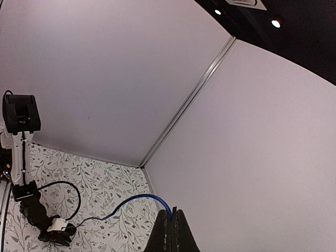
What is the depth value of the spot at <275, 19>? 197.7 centimeters
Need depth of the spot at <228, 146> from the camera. 71.4 centimeters
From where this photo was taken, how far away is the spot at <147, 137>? 103.5 centimeters
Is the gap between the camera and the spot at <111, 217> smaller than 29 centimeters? No
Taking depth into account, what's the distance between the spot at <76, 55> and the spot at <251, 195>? 87.1 centimeters
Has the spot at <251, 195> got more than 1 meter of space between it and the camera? No
